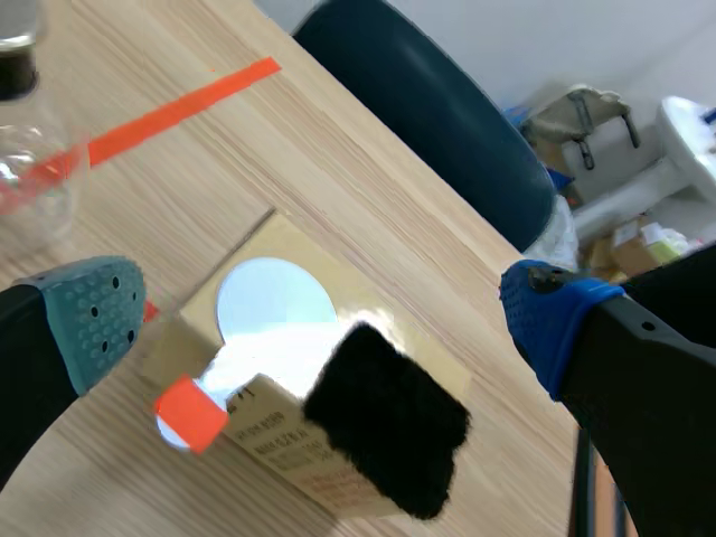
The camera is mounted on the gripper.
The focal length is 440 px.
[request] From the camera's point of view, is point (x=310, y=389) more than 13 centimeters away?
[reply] yes
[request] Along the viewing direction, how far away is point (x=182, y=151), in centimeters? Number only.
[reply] 38.1
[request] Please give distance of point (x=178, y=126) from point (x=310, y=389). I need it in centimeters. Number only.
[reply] 28.7
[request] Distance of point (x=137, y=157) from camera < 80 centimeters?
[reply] yes
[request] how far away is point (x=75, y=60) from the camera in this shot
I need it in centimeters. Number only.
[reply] 36.5
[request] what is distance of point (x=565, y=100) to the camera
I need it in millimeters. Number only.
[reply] 1839
